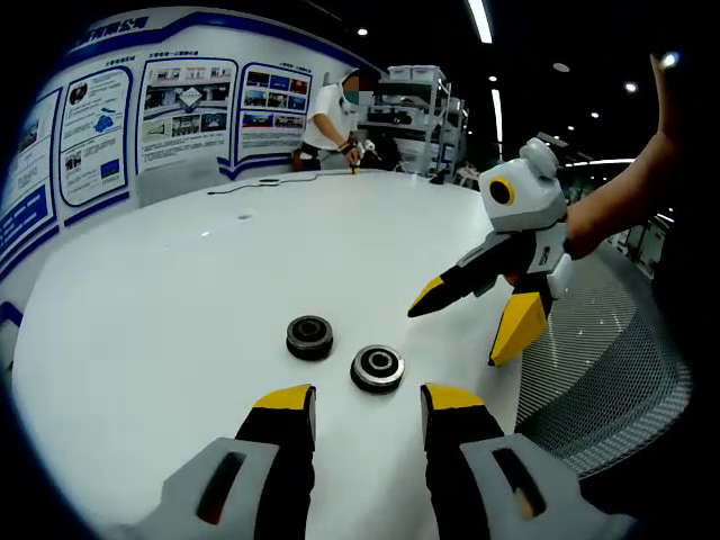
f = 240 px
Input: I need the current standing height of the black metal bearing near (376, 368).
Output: 21 mm
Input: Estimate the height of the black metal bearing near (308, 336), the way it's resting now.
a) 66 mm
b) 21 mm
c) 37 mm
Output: b)
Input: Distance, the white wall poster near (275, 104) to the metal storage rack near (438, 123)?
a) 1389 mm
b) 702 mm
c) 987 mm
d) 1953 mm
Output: d)
